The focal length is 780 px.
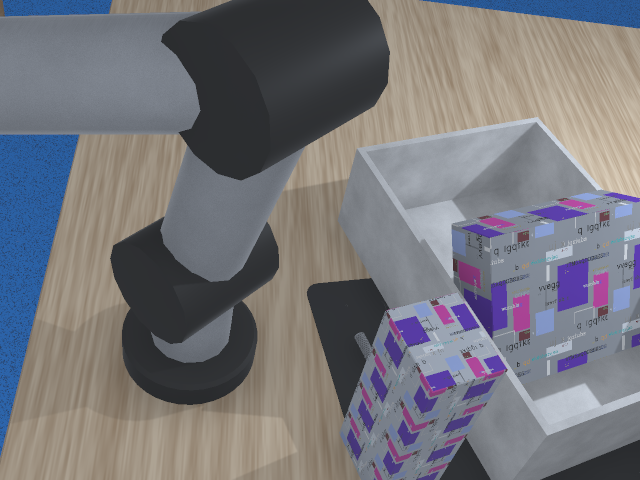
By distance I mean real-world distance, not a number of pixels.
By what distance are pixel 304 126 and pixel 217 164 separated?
2.67 inches

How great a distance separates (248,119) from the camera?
1.501 feet

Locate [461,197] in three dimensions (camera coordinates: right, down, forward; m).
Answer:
(0.188, -0.057, 1.034)

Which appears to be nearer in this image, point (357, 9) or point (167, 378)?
point (357, 9)

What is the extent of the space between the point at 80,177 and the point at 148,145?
10.2 centimetres

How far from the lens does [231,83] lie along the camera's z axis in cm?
45.2

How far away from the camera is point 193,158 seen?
0.56 m

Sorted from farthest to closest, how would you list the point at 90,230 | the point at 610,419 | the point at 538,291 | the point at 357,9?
1. the point at 90,230
2. the point at 538,291
3. the point at 610,419
4. the point at 357,9

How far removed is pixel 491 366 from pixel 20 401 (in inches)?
17.42

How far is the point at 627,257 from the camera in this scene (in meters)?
0.82

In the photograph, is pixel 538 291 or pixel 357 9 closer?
pixel 357 9

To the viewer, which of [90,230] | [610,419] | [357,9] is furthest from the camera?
[90,230]

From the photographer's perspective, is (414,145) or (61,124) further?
(414,145)

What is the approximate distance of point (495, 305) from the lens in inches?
29.93

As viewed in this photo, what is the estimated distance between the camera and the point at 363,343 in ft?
2.73

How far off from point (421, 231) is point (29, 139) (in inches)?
50.18

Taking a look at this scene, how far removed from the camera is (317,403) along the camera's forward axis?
0.79 meters

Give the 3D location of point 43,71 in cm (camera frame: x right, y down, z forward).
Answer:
(-17.5, -10.6, 49.0)

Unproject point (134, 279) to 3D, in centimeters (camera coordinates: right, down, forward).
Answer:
(-16.2, 3.5, 68.0)

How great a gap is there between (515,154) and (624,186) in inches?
8.41

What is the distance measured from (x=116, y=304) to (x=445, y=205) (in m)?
0.44

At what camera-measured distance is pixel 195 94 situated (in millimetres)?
481

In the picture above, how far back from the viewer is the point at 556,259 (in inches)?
30.76
